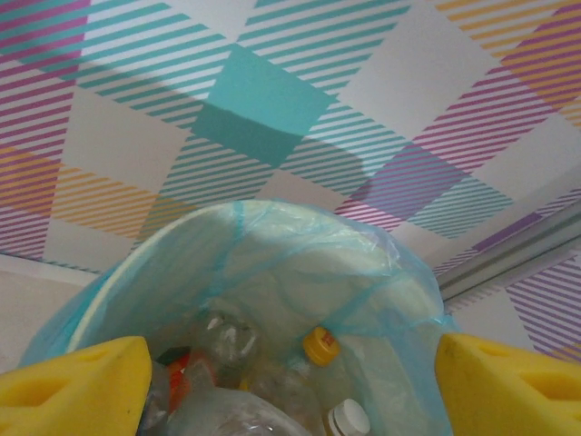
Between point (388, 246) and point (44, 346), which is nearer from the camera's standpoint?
point (44, 346)

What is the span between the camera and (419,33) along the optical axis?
0.245 meters

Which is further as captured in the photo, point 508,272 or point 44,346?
point 508,272

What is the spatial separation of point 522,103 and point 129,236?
41.0cm

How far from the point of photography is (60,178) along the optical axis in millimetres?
331

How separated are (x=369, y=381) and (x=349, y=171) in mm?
191

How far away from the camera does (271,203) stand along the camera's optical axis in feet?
0.769

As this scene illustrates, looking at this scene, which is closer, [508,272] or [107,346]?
[107,346]

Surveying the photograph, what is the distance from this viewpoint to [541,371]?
70 millimetres

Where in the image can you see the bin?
(237, 207)

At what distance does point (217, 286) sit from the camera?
0.971 feet

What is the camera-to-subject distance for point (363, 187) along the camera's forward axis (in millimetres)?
369

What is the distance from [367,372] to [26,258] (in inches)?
16.09

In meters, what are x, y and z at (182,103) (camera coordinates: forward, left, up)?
(0.277, 0.081, 0.091)

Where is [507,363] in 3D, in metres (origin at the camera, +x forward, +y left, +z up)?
(0.072, -0.045, -0.029)

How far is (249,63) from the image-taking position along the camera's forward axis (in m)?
0.255

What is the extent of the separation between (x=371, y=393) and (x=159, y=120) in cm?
28.8

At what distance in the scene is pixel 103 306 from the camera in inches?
5.76
